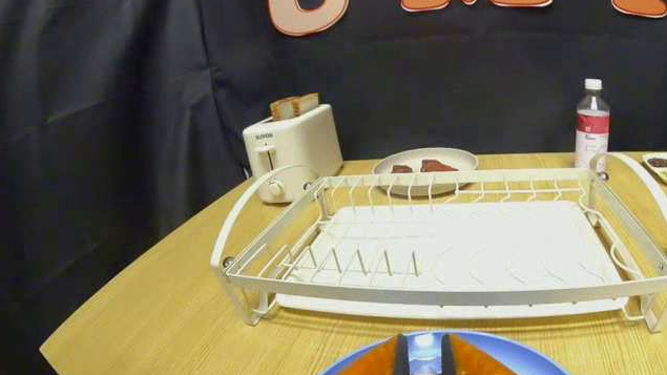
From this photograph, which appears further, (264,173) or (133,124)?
(133,124)

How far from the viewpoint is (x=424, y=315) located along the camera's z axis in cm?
28.4

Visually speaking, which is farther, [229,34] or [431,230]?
[229,34]

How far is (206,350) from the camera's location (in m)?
0.299

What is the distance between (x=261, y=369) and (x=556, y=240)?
1.183 ft

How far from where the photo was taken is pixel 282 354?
0.280m

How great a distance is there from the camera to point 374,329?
0.949 ft

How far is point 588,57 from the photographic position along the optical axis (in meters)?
0.565

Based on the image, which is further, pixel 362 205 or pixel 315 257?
pixel 362 205

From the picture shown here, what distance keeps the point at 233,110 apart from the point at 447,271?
0.889 meters

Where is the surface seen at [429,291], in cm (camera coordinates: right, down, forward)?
(6.9, 9.0, 24.0)

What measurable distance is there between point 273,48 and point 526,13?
67.2 centimetres

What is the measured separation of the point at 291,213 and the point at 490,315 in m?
0.245

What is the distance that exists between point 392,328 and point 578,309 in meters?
0.172

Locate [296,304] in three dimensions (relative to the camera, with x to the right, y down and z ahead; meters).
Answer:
(-0.043, 0.135, 0.336)

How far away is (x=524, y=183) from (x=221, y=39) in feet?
3.090

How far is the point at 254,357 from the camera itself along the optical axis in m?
0.280

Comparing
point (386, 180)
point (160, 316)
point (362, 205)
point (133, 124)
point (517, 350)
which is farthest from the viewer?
point (133, 124)

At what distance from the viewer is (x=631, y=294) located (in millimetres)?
173

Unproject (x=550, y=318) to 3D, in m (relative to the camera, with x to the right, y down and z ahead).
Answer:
(0.184, 0.135, 0.236)

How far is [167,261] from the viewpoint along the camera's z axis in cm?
50.9

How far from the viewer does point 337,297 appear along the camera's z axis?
27.2cm

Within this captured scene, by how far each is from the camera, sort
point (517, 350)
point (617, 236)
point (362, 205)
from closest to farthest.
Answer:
1. point (517, 350)
2. point (617, 236)
3. point (362, 205)
